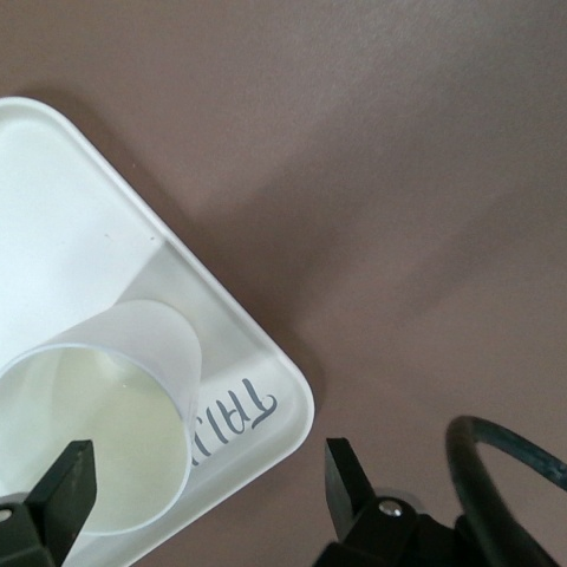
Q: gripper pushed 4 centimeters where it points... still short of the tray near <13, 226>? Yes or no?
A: yes
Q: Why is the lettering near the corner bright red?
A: The lettering is actually grey, not bright red.
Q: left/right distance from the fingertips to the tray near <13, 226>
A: left 9.9 centimeters
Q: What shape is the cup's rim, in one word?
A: Round
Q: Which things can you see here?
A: I can see a white cup on a white tray with lettering, a brown surface, black gripper fingers and a black cable.
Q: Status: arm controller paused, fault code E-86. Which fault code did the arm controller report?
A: The arm controller reported fault code E-86.
